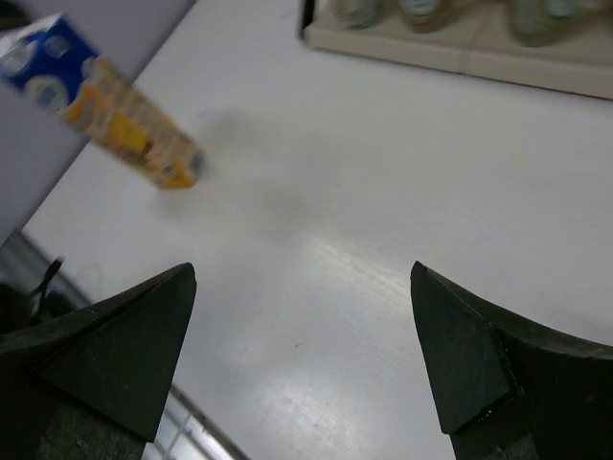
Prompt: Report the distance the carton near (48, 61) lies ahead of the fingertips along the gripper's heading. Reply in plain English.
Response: Along the tool axis, the carton near (48, 61) sits beyond the tool tip by 10.2 in.

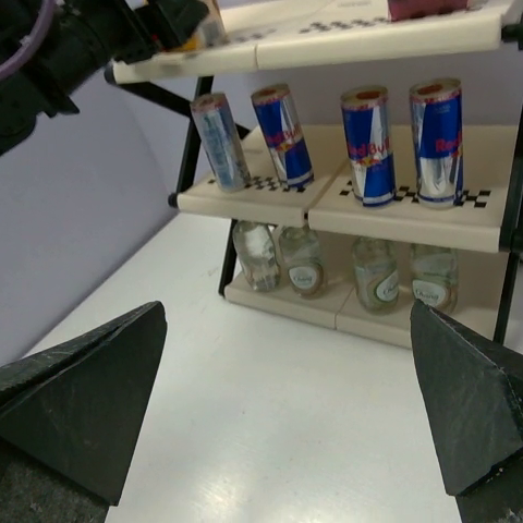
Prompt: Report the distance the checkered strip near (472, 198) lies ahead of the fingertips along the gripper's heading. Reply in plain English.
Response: Along the tool axis, the checkered strip near (472, 198) sits beyond the tool tip by 11.4 in.

